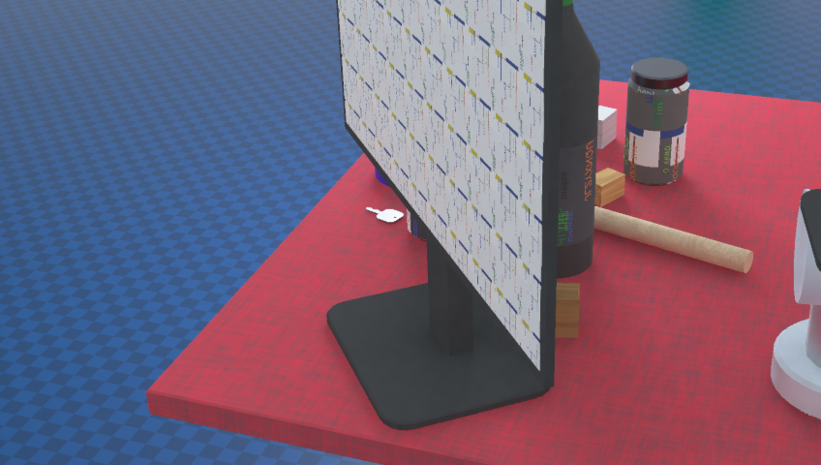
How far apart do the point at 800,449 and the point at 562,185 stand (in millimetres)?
362

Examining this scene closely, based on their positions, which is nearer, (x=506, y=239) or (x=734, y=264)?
(x=506, y=239)

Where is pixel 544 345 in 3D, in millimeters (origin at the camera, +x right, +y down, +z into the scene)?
(100, 84, 930)

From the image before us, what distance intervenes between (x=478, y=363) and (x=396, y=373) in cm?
8.0

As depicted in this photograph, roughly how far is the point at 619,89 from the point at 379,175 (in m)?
0.428

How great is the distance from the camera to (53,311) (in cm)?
245.3

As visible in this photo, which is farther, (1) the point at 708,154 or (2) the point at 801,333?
(1) the point at 708,154

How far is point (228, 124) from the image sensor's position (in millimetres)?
3206

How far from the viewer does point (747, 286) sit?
4.303 ft

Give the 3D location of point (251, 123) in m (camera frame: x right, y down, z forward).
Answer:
(-0.410, -0.281, 3.206)

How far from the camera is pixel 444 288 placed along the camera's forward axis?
3.850 ft

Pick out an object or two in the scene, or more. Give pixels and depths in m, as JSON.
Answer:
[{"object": "block", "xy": [609, 186], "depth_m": 1.473}, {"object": "key", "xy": [386, 215], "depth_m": 1.471}]

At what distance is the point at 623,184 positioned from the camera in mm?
1493

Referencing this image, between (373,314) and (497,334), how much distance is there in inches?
5.19

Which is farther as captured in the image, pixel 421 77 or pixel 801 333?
pixel 801 333

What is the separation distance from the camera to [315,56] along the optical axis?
3600 mm

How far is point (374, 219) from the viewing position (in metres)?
1.471

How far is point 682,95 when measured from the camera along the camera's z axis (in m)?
1.461
